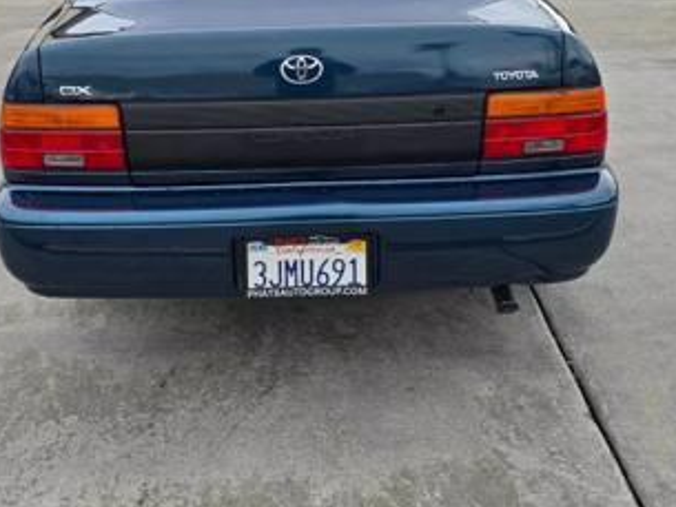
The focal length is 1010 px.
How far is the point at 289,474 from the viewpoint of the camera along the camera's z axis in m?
2.86

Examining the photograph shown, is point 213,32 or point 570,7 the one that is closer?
point 213,32

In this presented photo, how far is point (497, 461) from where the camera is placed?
291 cm

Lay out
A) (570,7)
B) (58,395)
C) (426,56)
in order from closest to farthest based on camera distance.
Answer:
(426,56), (58,395), (570,7)

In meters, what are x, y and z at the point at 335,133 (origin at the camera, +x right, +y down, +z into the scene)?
(-0.01, -0.33, 2.74)

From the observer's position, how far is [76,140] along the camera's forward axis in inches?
109

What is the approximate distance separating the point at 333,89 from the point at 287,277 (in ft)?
1.81

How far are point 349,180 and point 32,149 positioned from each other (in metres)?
0.89

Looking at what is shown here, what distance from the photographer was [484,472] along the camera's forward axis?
9.37 feet

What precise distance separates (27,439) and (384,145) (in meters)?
1.37

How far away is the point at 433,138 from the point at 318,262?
473 millimetres

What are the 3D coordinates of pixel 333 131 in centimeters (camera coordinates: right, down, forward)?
(-1, -33, 273)

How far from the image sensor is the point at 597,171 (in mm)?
2959

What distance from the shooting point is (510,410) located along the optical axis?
10.3 feet

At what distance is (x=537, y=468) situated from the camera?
288 cm

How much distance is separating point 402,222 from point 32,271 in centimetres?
107

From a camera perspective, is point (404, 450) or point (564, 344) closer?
point (404, 450)

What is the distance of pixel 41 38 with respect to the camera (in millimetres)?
2865

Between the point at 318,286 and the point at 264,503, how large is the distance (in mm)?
597

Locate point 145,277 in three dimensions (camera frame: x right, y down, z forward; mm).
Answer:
(-545, 66, 2857)

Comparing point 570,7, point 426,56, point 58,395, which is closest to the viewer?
point 426,56

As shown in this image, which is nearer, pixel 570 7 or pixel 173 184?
pixel 173 184

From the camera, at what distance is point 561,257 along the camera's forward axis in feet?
9.53
